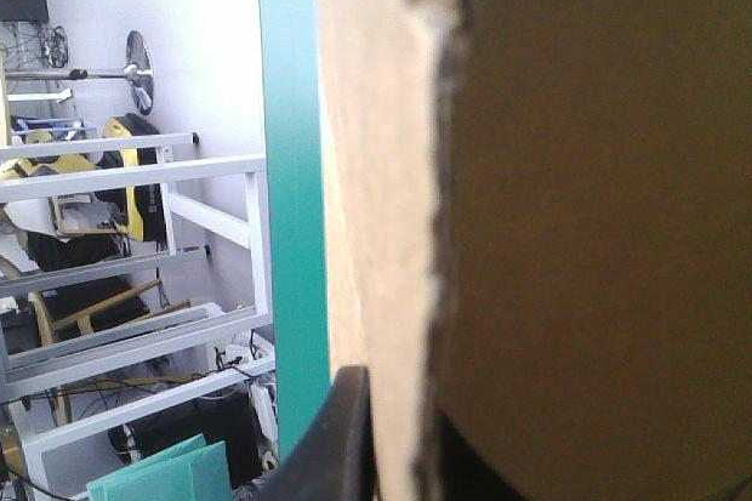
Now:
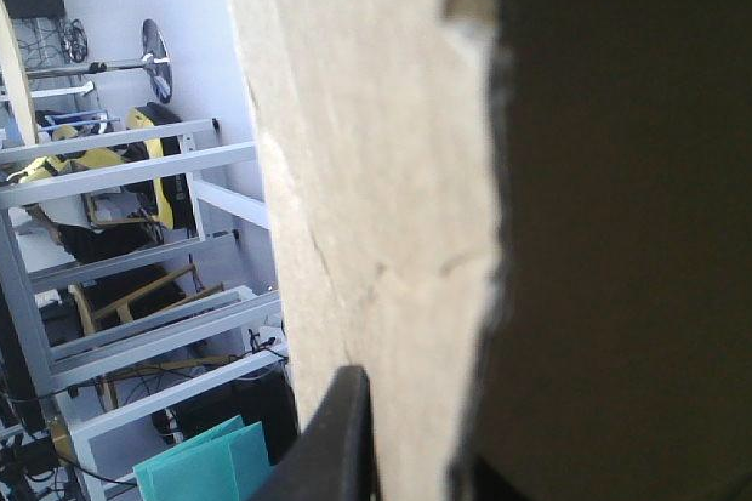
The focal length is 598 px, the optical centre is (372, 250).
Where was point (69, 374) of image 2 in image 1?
[26, 382]
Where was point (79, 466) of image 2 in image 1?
[29, 481]
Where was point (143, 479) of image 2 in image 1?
[97, 497]
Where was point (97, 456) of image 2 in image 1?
[49, 472]
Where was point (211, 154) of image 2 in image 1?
[189, 166]
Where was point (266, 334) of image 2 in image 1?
[232, 353]
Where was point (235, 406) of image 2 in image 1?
[197, 425]
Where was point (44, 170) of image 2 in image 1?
[14, 172]
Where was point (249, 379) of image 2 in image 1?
[212, 398]
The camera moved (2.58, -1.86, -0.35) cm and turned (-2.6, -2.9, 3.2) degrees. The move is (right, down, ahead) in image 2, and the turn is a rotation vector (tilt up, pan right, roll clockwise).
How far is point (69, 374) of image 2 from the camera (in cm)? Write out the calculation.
In image 1: (26, 382)
Lens distortion: small
Corrected for the turn = (26, 382) rotated by (2.6, 2.9, -3.2) degrees = (75, 368)
Parallax in x = 75 - 69 = 6 px, too small to triangulate
Estimated depth ~ 221.0 cm
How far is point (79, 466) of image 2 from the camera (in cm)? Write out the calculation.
In image 1: (29, 481)
Lens distortion: small
Corrected for the turn = (29, 481) rotated by (2.6, 2.9, -3.2) degrees = (85, 462)
Parallax in x = 85 - 79 = 6 px, too small to triangulate
Estimated depth ~ 225.0 cm
